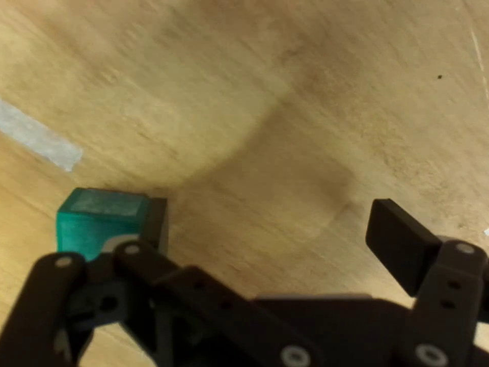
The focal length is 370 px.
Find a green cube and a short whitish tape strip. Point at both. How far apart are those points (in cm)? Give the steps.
Green cube: at (92, 226), depth ≈ 14.3 cm
Short whitish tape strip: at (34, 134), depth ≈ 15.6 cm
Offset in the image plane ≈ 4.7 cm
Depth offset = 15.6 - 14.3 = 1.3 cm
Total distance = √(offset in the image plane² + depth offset²) = √(4.7² + 1.3²) = 4.9 cm
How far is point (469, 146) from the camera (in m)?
0.157
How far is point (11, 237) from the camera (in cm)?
17.5
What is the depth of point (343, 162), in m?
0.160
